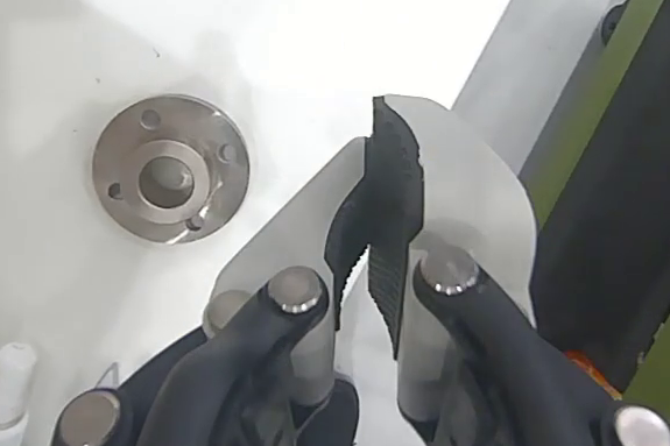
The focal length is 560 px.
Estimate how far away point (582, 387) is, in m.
0.074
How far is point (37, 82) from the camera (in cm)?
19.8
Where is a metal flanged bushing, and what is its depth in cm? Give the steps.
Location: (169, 161)
Endpoints: (92, 168), (248, 168)
Apparent size = 248 - 92 = 156 px
True size ≈ 5.5 cm
Distance = focal length * true size / apparent size = 560 * 5.5 / 156 = 19.7 cm
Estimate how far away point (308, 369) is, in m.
0.087
